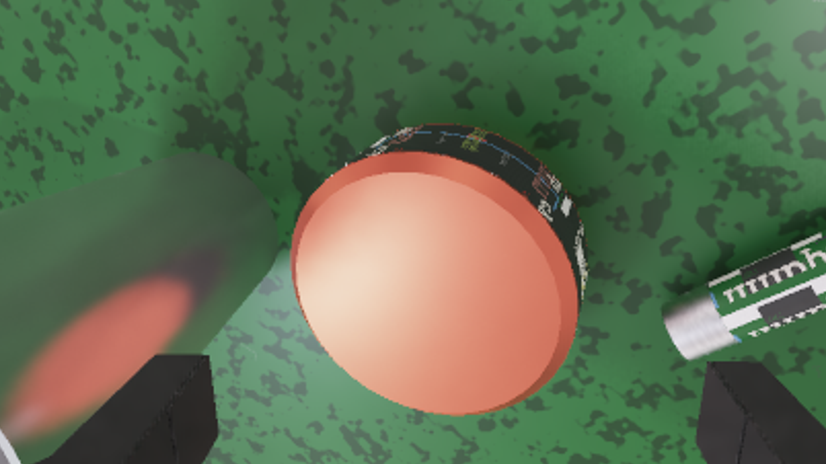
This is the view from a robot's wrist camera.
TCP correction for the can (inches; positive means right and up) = [-0.2, 0.1]
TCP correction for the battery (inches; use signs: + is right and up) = [3.4, 0.1]
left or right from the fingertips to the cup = left
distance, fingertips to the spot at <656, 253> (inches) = 3.8
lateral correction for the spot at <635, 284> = right
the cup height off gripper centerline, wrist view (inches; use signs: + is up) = 0.3
